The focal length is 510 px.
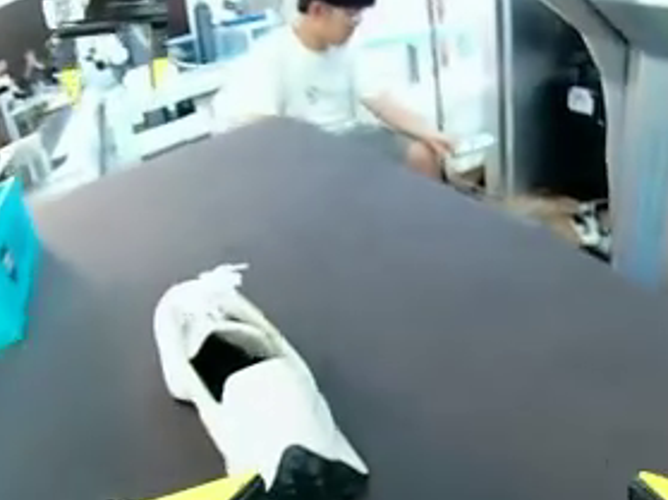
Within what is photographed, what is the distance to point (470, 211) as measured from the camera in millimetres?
658

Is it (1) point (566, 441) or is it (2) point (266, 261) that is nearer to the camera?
(1) point (566, 441)

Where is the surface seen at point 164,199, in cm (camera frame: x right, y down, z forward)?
(-32.2, -9.6, 91.3)

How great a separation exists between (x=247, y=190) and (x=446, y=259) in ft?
1.404

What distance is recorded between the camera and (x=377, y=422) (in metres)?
0.375

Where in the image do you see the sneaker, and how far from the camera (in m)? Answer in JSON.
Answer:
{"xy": [254, 398], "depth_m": 0.266}

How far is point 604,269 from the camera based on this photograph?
0.491m

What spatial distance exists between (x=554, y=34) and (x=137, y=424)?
2.170 metres

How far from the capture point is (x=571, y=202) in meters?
2.201

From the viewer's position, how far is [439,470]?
0.323 meters

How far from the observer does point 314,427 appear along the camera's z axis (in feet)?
0.925

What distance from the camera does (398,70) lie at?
119.48 inches

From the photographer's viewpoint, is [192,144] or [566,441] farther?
[192,144]

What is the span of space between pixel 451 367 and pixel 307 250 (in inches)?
10.99

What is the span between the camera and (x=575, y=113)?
6.878 ft

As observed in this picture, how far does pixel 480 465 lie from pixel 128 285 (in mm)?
511

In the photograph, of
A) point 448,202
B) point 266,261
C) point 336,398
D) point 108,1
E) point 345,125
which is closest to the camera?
point 336,398

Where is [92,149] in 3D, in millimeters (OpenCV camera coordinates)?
(-1603, -659, 3004)
